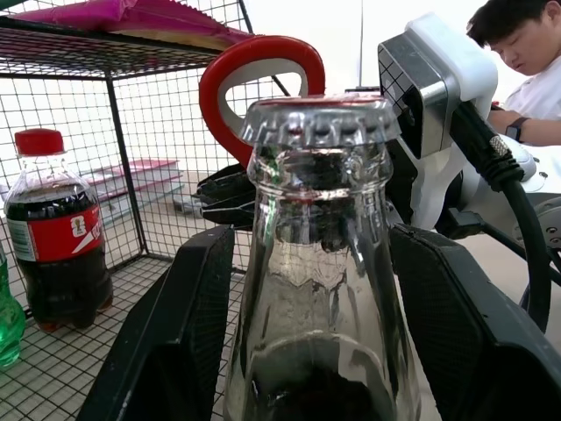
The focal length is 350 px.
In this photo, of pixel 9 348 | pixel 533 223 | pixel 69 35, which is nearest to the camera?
pixel 533 223

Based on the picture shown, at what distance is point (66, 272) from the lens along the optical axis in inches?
10.98

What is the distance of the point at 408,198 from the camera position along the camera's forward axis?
0.591 feet

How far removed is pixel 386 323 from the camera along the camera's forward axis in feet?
0.257

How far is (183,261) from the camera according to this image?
0.078 metres

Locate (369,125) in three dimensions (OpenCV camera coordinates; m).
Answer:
(0.018, -0.018, 0.074)

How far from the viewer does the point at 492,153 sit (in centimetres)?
11.4

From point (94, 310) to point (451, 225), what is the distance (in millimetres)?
290

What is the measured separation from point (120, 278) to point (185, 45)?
269 millimetres

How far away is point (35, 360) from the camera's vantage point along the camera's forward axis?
0.822 ft

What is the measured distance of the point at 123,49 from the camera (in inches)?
8.15

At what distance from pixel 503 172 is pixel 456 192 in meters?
0.083

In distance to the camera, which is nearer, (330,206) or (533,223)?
(330,206)

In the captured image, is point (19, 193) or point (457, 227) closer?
point (457, 227)

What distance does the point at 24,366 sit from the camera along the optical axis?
9.67 inches

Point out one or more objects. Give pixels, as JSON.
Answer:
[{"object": "glass bottle", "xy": [319, 289]}]

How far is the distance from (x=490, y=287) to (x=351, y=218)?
3.1cm

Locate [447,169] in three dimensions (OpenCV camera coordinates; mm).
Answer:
(72, -18, 153)
